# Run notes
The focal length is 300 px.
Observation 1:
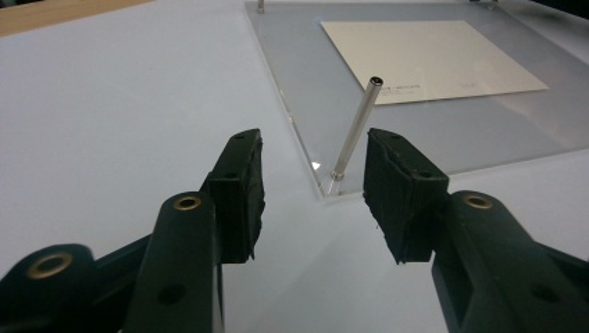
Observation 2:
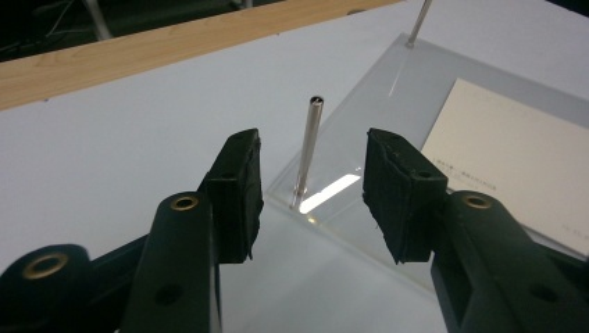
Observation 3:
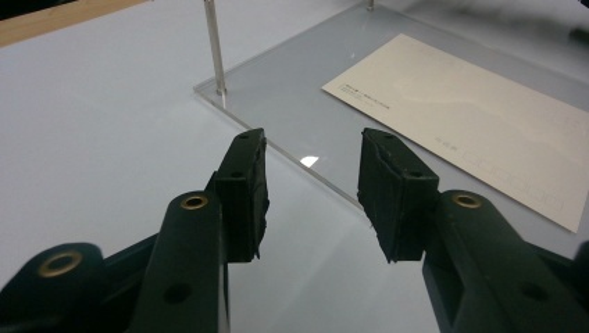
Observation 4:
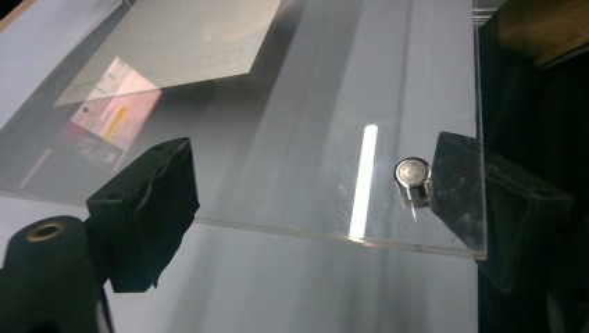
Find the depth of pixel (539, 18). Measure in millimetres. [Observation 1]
397 millimeters, roughly.

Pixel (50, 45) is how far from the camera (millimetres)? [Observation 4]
310 millimeters.

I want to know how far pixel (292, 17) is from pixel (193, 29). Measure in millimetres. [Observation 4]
Looks like 88 millimeters.

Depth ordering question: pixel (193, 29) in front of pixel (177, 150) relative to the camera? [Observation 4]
no

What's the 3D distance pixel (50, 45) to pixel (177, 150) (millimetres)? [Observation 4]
It's about 329 millimeters.

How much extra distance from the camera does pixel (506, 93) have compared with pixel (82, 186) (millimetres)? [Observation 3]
Estimated 83 millimeters.

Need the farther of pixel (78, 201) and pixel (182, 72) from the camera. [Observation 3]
Pixel (182, 72), I'd say.

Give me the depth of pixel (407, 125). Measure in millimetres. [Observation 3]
Pixel (407, 125) sits about 215 millimeters away.

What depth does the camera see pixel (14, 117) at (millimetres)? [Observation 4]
The camera is 253 millimeters from pixel (14, 117).

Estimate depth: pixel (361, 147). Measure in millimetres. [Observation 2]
I'd say 208 millimeters.

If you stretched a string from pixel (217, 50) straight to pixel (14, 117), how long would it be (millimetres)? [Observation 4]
186 millimeters

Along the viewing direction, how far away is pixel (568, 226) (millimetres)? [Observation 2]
Depth: 181 millimeters.

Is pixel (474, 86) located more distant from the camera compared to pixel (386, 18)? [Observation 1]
no

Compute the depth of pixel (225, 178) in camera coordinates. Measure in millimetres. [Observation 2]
Maybe 79 millimeters.

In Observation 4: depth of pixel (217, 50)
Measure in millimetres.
Looks like 231 millimeters.

